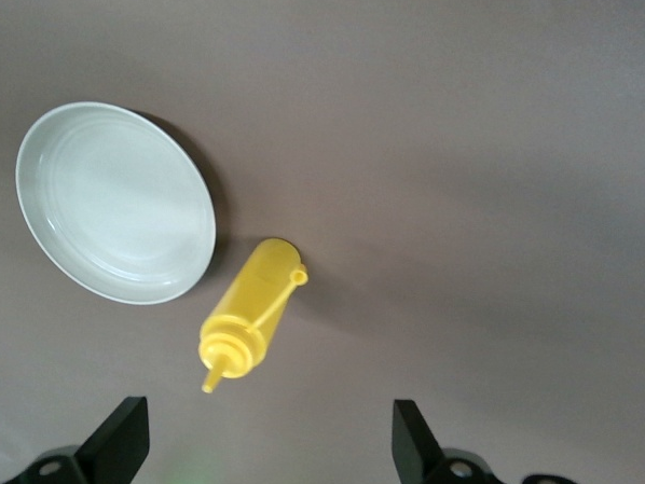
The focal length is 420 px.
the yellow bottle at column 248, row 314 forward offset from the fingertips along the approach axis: 12 cm.
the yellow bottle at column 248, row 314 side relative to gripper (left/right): Left.
